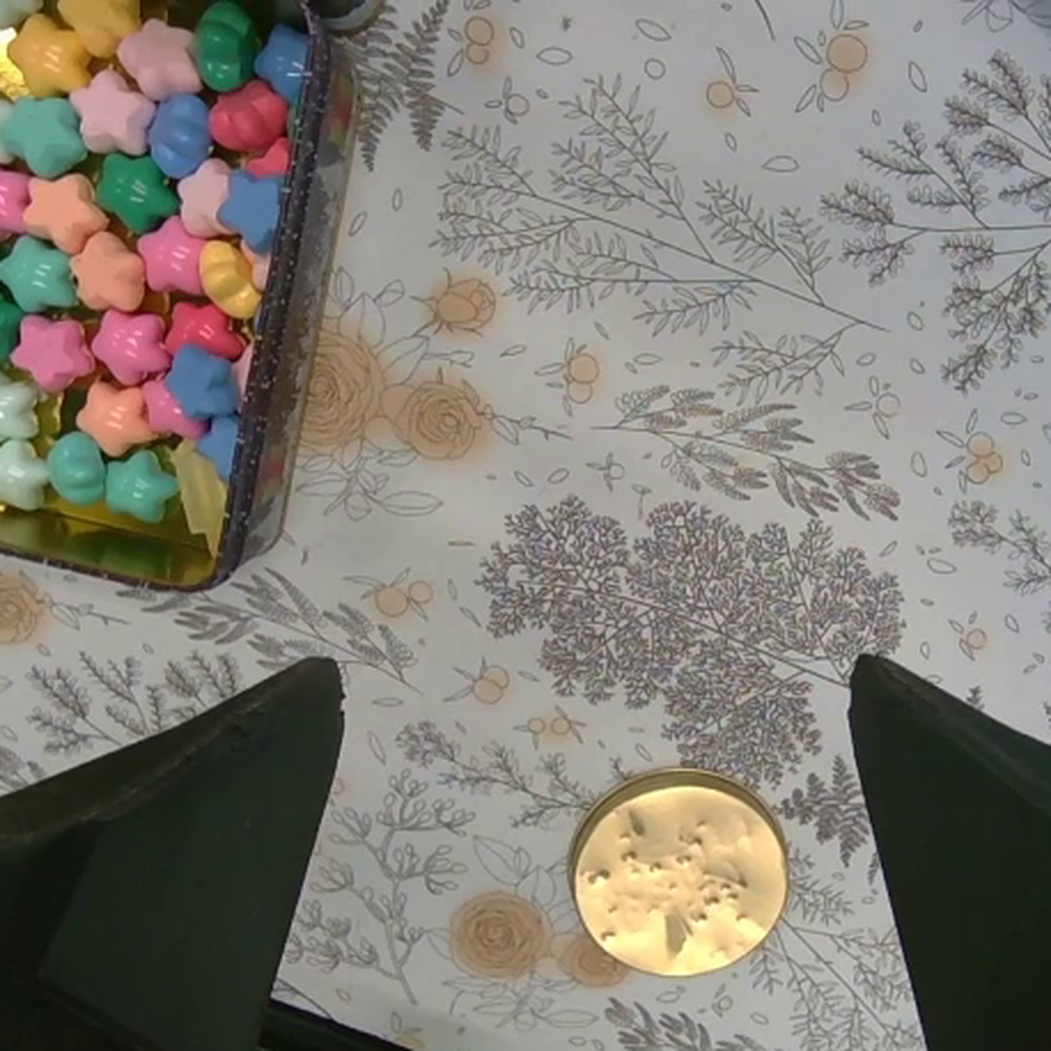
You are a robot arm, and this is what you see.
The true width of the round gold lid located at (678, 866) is 8 centimetres.
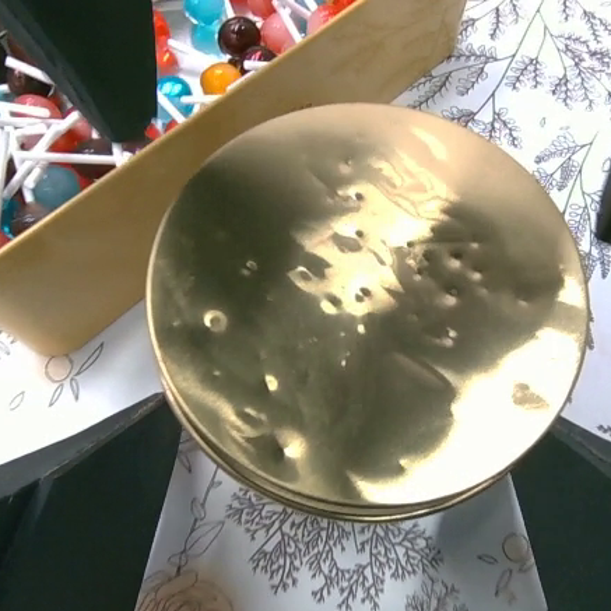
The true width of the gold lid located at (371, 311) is 8 centimetres.
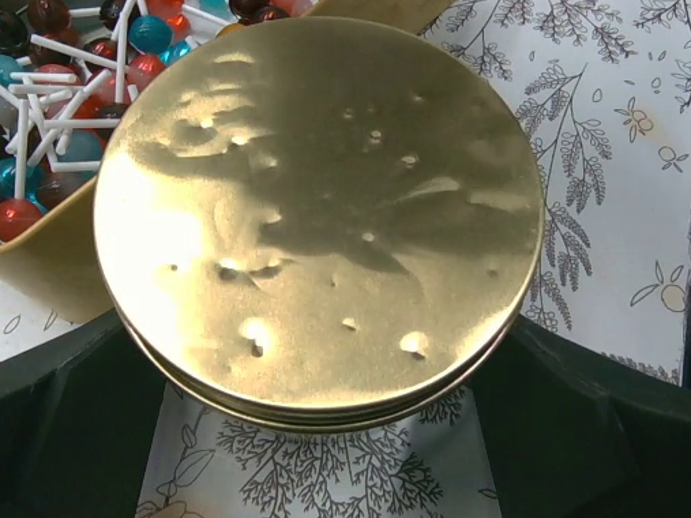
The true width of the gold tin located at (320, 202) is 8 centimetres.
